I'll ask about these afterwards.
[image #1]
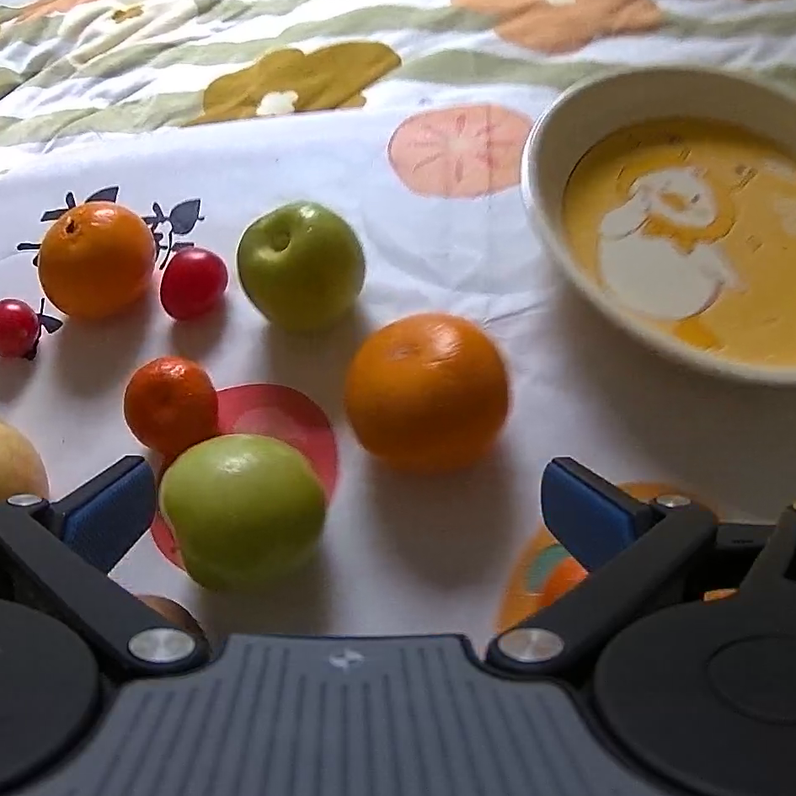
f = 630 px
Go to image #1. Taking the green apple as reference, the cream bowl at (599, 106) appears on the right side in the photo.
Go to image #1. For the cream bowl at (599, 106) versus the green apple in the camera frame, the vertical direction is up.
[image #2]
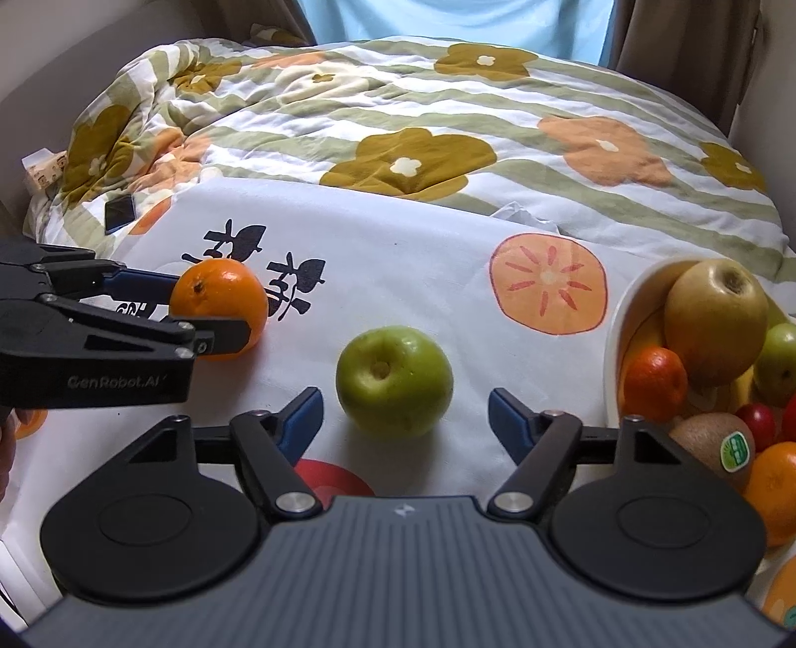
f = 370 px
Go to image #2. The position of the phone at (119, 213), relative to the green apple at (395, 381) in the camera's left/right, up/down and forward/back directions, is 0.622 m to the left, 0.237 m up and 0.476 m forward.
